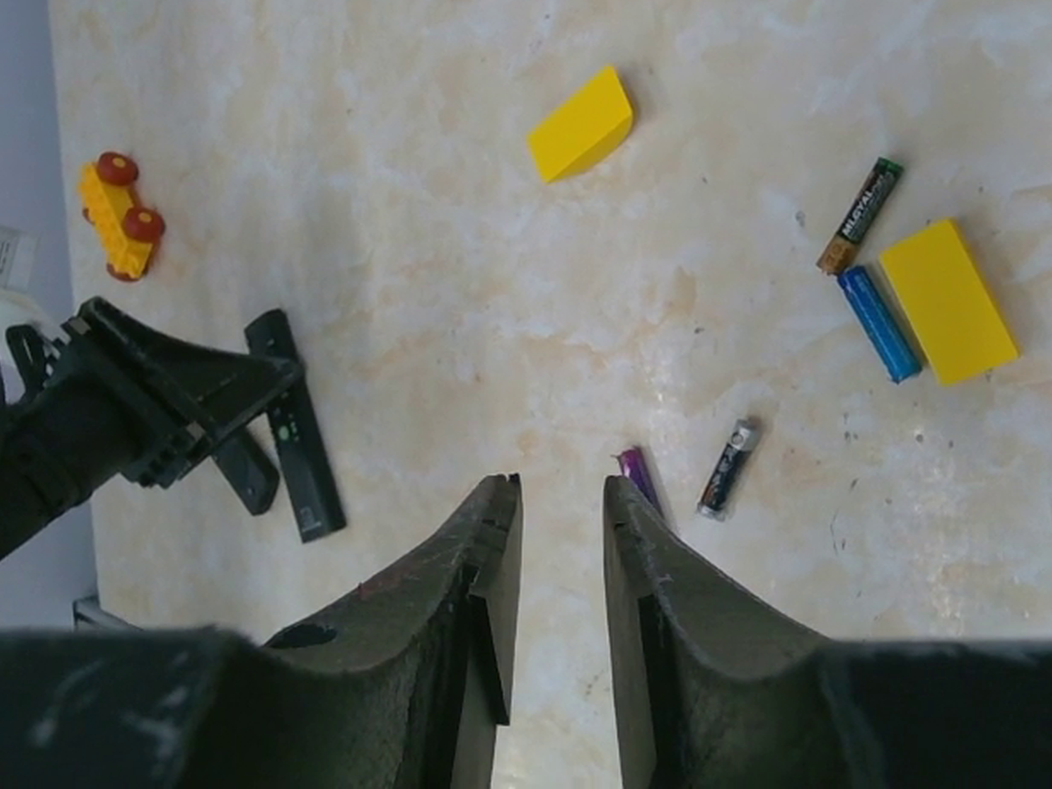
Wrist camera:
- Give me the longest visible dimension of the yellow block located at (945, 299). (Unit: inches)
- 1.9 inches.
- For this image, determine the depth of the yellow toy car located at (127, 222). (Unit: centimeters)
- 57.1 centimeters.
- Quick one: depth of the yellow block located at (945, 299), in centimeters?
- 23.7 centimeters.
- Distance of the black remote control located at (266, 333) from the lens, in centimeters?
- 48.7 centimeters.
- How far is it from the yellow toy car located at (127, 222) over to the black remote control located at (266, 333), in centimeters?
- 19.2 centimeters.
